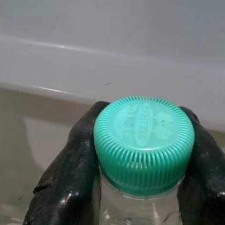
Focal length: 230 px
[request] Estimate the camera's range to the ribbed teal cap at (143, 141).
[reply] The camera is 2.7 inches from the ribbed teal cap at (143, 141).
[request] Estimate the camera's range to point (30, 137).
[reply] The camera is 13.2 inches from point (30, 137).
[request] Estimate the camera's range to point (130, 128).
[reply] The camera is 2.8 inches from point (130, 128).
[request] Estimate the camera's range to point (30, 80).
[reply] The camera is 7.5 inches from point (30, 80).
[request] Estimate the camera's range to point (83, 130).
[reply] The camera is 2.9 inches from point (83, 130).
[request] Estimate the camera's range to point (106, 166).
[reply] The camera is 2.7 inches from point (106, 166).
